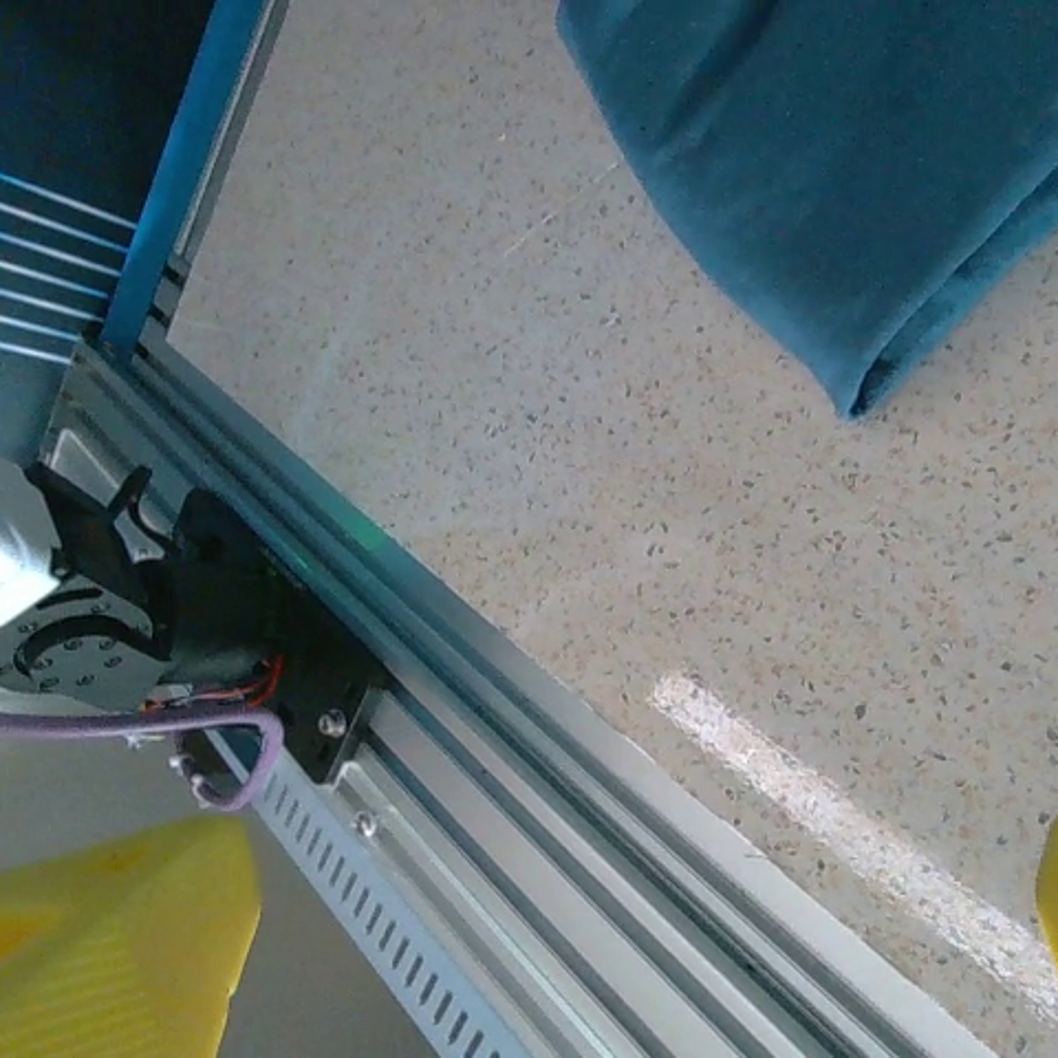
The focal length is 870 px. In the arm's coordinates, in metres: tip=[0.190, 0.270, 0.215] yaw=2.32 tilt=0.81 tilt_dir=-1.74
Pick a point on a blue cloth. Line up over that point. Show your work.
Blue cloth: at (856, 159)
Spot straight below the gripper: (1005, 733)
Gap right in the picture ~ -0.023 m
Gap up in the picture ~ 0.176 m
Picture right, in the arm's axes = (cos(yaw), sin(yaw)) = (cos(2.32), sin(2.32)) = (-0.681, 0.732)
Picture up, in the arm's axes = (-sin(yaw), cos(yaw)) = (-0.732, -0.681)
Move = gap right * picture right + gap up * picture up = -0.023 * (-0.681, 0.732) + 0.176 * (-0.732, -0.681) = (-0.113, -0.137) m
New position = tip + move = (0.190, 0.270) + (-0.113, -0.137) = (0.077, 0.133) m
Length of the move = sqrt((-0.113)**2 + (-0.137)**2) = 0.178 m
Already lined up (within 0.02 m)? 0.178 >= 0.02, so no
